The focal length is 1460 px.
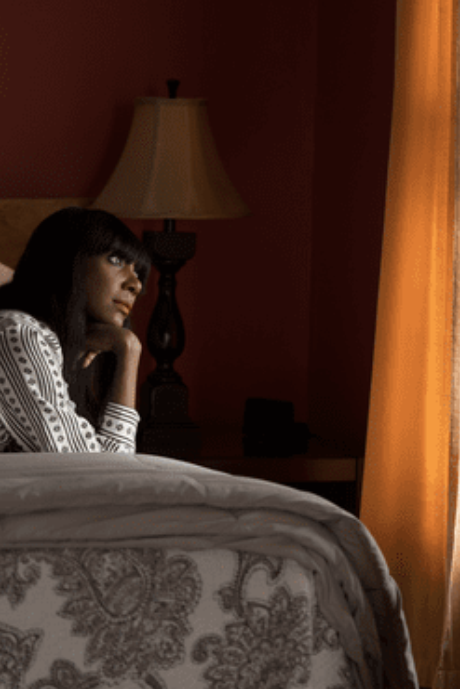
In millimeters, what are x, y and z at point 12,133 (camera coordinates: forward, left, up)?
(4320, 644, 625)

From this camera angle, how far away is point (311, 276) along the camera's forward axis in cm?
468

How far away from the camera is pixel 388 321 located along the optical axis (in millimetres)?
3644

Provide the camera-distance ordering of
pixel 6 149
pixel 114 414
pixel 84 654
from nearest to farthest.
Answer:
pixel 84 654 → pixel 114 414 → pixel 6 149

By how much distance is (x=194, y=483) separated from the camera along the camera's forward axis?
2.41 meters

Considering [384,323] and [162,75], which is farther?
[162,75]

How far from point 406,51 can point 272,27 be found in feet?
3.46

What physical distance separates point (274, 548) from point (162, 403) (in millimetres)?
1717

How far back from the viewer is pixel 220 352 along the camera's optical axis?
4.60m

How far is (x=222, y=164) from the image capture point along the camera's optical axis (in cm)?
435

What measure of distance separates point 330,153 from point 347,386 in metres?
0.73

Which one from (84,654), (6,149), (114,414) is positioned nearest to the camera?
(84,654)

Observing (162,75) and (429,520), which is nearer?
(429,520)

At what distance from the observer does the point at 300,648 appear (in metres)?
2.40

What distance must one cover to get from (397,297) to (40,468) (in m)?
1.41

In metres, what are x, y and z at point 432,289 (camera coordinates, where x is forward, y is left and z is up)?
(3.50, -0.49, 0.13)

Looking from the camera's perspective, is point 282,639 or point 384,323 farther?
point 384,323

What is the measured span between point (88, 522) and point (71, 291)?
37.6 inches

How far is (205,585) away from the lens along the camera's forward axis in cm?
240

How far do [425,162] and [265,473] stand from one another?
0.97 metres

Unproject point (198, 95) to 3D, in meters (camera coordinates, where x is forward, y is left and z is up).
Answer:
(4.50, 0.10, 0.77)

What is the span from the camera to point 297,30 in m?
4.59

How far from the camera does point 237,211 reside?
4.12 m
